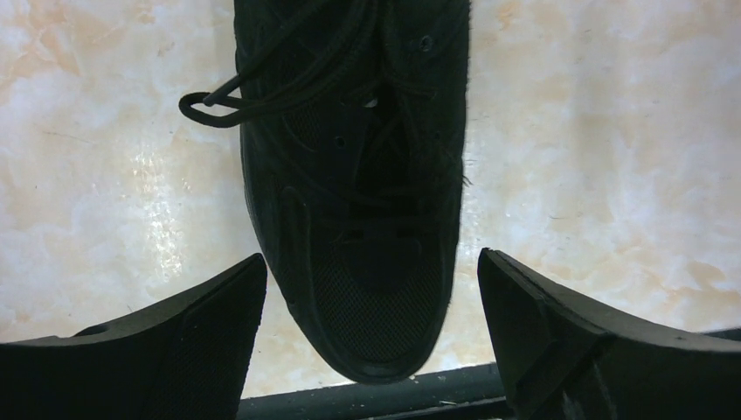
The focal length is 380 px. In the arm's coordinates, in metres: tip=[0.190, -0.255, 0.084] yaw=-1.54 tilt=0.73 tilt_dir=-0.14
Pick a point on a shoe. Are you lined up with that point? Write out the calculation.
Shoe: pixel (348, 115)
Where the gripper would land if it went straight down: (376, 259)
Offset right in the picture ≈ -0.012 m
Offset up in the picture ≈ 0.052 m
Picture right, in the arm's axes = (cos(yaw), sin(yaw)) = (cos(-1.54), sin(-1.54)) = (0.031, -1.000)
Picture up, in the arm's axes = (-sin(yaw), cos(yaw)) = (1.000, 0.031)
Move = offset right × picture right + offset up × picture up = -0.012 × (0.031, -1.000) + 0.052 × (1.000, 0.031) = (0.052, 0.014) m
Target = tip + move = (0.190, -0.255) + (0.052, 0.014) = (0.242, -0.241) m
Distance to move = √(0.052² + 0.014²) = 0.054 m
Lined up (within 0.02 m)? 0.054 ≥ 0.02, so no
